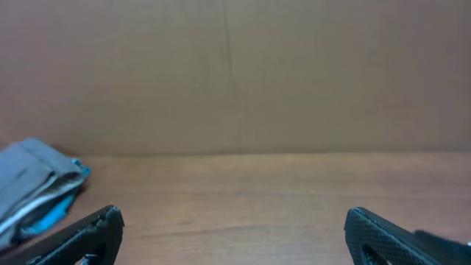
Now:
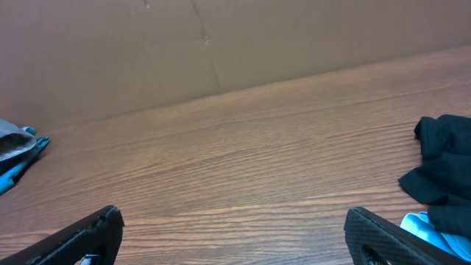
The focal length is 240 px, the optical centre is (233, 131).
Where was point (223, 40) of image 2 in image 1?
[252, 114]
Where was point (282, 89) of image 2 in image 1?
[296, 163]
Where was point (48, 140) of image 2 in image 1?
[89, 170]
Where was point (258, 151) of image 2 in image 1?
[271, 229]
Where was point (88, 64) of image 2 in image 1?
[135, 114]
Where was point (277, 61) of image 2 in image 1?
[295, 137]
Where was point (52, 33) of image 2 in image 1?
[111, 88]
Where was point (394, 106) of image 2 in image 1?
[384, 208]
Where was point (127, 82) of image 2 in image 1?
[164, 132]
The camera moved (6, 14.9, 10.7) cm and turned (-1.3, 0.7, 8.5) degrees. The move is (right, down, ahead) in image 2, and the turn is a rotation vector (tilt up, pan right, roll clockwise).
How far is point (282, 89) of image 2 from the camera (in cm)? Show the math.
Match in image 1: (296, 163)
Lens distortion: small
Corrected for the turn = (296, 163) rotated by (1.3, -0.7, -8.5) degrees = (296, 148)
Shift in y = 148 - 89 = 59 px
Pixels from centre = 148 - 131 = 17 px
Depth = (focal length * move down - pixels from centre * move ahead) / shift = (240 * 14.9 - 17 * 10.7) / 59 = (3576 - 181.9) / 59 = 3394.1 / 59 = 57.5 cm
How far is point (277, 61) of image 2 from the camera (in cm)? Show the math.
Match in image 1: (295, 137)
Lens distortion: small
Corrected for the turn = (295, 137) rotated by (1.3, -0.7, -8.5) degrees = (292, 123)
Shift in y = 123 - 61 = 62 px
Pixels from centre = 123 - 131 = -8 px
Depth = (focal length * move down - pixels from centre * move ahead) / shift = (240 * 14.9 - (-8) * 10.7) / 62 = (3576 - (-85.6)) / 62 = 3661.6 / 62 = 59.1 cm
